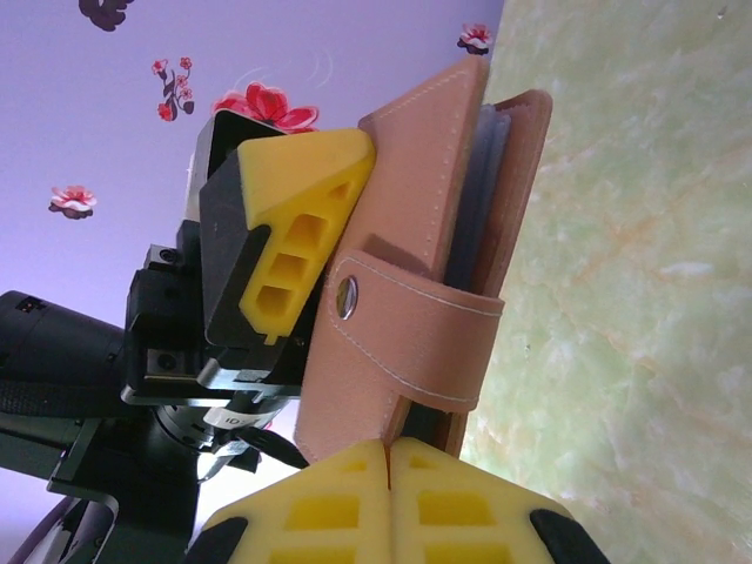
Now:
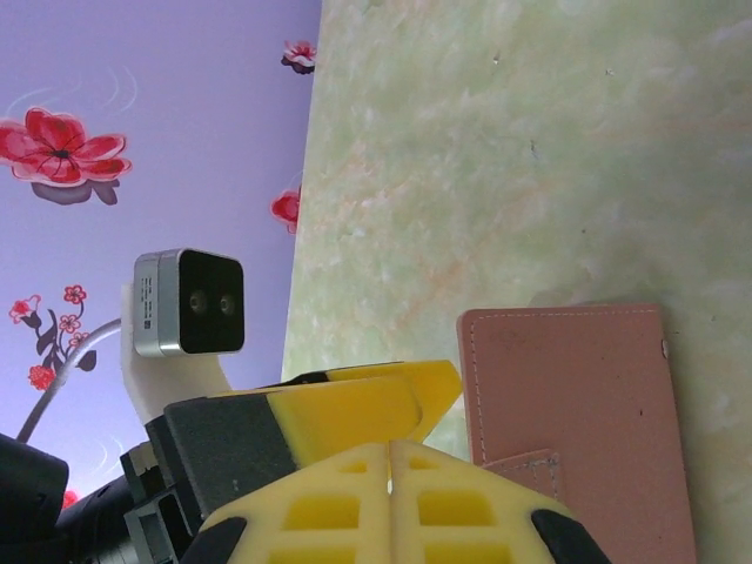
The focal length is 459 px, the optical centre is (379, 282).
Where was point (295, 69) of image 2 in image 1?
[469, 51]
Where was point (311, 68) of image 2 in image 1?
[485, 50]
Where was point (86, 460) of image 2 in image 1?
hidden
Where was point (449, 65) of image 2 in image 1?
[659, 27]
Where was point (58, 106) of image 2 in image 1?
[270, 81]
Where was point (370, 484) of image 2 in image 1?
on the gripper
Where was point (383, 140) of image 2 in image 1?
[571, 107]
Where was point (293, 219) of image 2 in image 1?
hidden
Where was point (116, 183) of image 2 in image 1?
hidden
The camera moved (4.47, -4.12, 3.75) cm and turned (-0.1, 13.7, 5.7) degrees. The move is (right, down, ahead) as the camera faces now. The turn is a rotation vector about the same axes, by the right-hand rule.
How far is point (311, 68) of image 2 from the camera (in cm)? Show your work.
In image 1: (485, 50)
Lens distortion: small
Without the rotation = (485, 50) rotated by (0.1, -13.7, -5.7) degrees = (351, 50)
Parallax in x = 351 - 311 = 40 px
Pixels from centre = 351 - 379 = -28 px
Depth = (focal length * move right - pixels from centre * move ahead) / parallax = (459 * 4.47 - (-28) * 3.75) / 40 = (2051.73 - (-105)) / 40 = 2156.73 / 40 = 53.9 cm
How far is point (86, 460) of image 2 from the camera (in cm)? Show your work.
In image 1: hidden, so can't triangulate
Estimated depth ~ 51.5 cm
